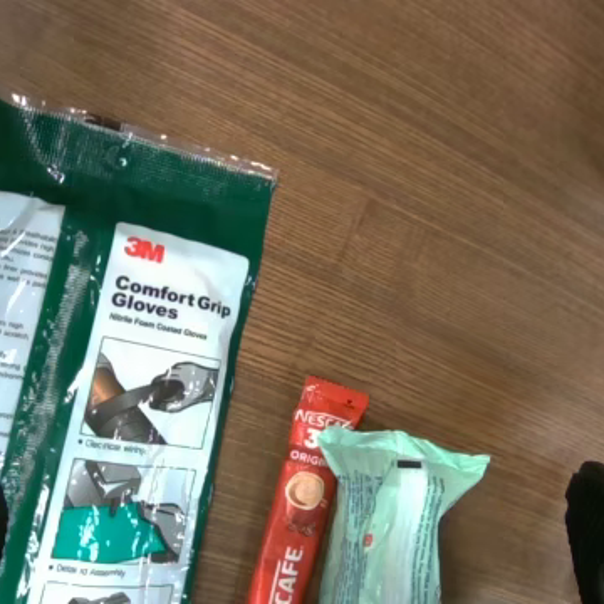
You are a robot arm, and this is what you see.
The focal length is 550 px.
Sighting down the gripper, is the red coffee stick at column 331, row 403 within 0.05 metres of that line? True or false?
False.

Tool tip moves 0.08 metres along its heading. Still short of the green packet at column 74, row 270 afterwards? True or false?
True.

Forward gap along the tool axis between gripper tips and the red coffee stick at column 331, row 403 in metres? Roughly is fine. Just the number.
0.14

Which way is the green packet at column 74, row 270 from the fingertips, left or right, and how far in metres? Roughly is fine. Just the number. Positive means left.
0.08

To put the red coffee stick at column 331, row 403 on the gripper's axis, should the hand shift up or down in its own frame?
down

